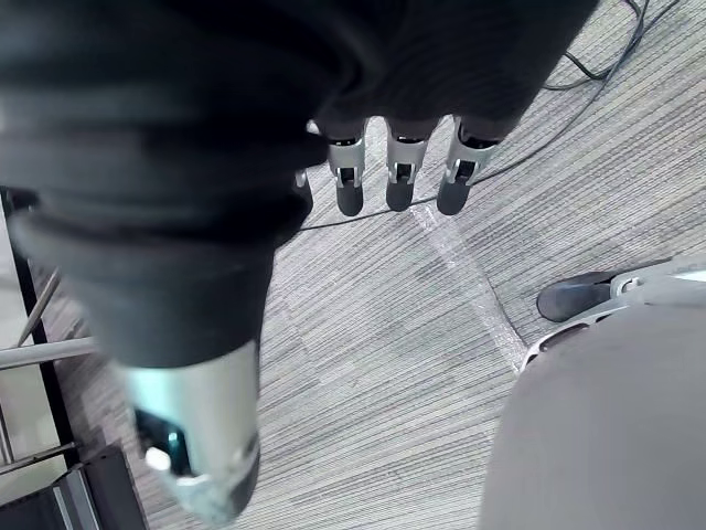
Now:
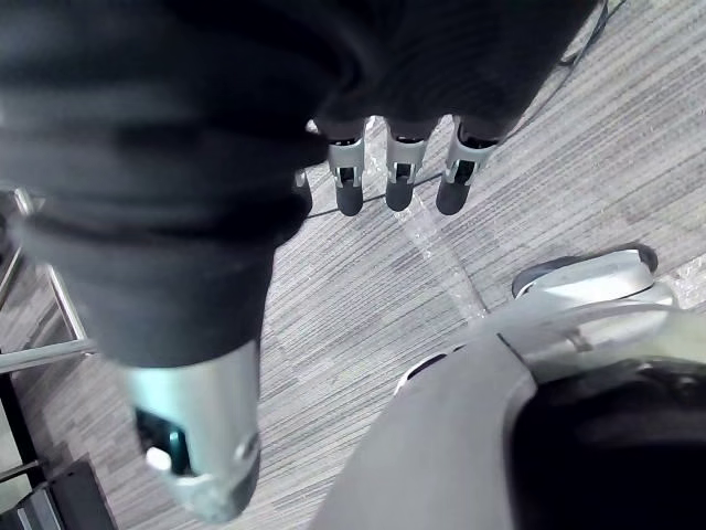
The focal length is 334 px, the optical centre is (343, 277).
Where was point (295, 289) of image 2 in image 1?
[320, 293]
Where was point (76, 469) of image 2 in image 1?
[109, 453]
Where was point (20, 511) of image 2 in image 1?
[56, 490]
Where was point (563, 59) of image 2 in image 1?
[595, 72]
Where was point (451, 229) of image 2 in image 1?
[476, 240]
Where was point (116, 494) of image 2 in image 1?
[144, 479]
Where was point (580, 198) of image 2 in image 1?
[611, 213]
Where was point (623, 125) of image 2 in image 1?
[658, 140]
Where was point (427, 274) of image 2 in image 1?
[450, 284]
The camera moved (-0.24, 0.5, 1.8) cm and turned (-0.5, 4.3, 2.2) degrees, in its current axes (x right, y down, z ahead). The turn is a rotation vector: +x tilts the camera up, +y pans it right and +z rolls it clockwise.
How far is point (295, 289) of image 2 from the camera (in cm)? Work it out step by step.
In image 1: (320, 293)
Lens distortion: small
Without the rotation = (320, 293) rotated by (0.5, -4.3, -2.2) degrees = (295, 292)
Parallax in y = 292 - 289 = 3 px, too small to triangulate
Depth by eye: about 71.5 cm
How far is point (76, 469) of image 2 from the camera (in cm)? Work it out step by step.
In image 1: (109, 453)
Lens distortion: small
Without the rotation = (109, 453) rotated by (0.5, -4.3, -2.2) degrees = (78, 469)
Parallax in x = 78 - 76 = 2 px, too small to triangulate
Depth by eye: about 108.5 cm
